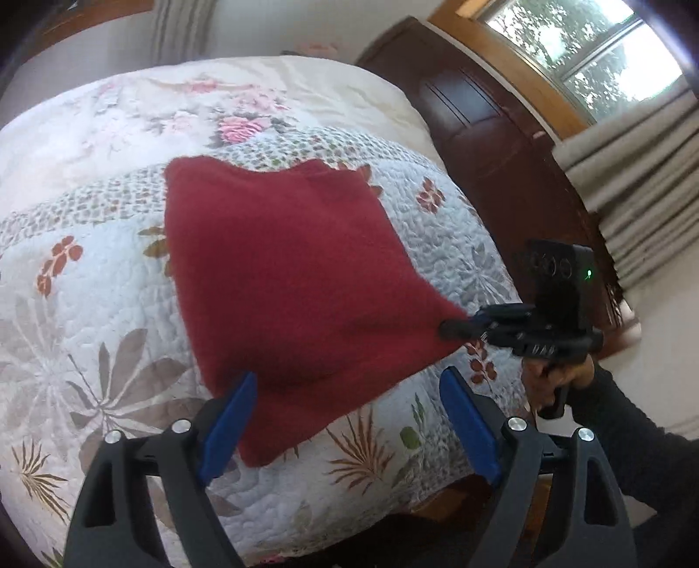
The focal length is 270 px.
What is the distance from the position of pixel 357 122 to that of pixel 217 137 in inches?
17.59

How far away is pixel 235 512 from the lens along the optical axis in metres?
0.17

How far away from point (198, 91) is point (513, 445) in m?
1.08

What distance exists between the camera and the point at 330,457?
0.24 metres

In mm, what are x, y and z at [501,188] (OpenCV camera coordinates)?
(578, -414, 840)

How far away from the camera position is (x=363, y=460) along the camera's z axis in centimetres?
26.6

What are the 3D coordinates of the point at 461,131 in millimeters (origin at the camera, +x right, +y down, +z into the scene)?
(470, -689, 894)

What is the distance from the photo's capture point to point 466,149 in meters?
0.90

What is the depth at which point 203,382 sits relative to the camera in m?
0.19

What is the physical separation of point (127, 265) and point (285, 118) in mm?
664

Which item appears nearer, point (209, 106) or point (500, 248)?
point (209, 106)

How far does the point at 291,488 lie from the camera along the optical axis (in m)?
0.21

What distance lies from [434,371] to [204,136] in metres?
0.77

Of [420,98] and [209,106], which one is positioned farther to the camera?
[420,98]

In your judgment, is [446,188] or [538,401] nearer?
[538,401]

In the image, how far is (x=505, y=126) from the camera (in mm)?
758

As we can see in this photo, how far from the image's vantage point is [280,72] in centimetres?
75.7

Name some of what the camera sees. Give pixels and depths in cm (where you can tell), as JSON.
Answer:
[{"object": "floral quilted bedspread", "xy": [78, 279]}, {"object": "dark red knit garment", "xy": [288, 279]}, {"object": "dark wooden headboard", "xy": [494, 130], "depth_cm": 79.7}, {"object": "flowered pillow", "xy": [196, 109], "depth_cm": 57.7}, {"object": "window", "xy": [580, 48]}]
